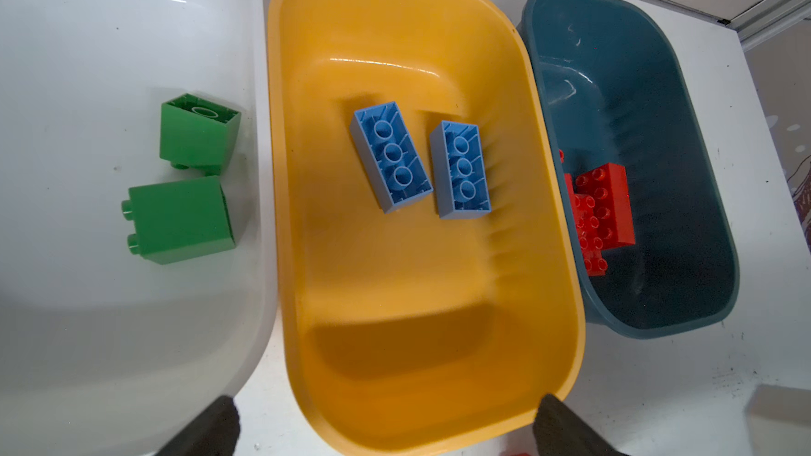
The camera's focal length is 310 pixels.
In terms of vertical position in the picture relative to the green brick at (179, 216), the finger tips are further down.
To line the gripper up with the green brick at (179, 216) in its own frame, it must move 2.7 centimeters up.
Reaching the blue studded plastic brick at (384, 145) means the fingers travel 0.3 centimeters right, 4.2 centimeters up and 15.2 centimeters forward.
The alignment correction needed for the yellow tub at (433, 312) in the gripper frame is 3.6 centimeters right and 5.5 centimeters down.
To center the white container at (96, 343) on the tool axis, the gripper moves 14.3 centimeters left and 2.9 centimeters down.
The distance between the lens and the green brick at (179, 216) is 15.0 centimeters.
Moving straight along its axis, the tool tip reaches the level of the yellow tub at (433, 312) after 10.8 centimeters.
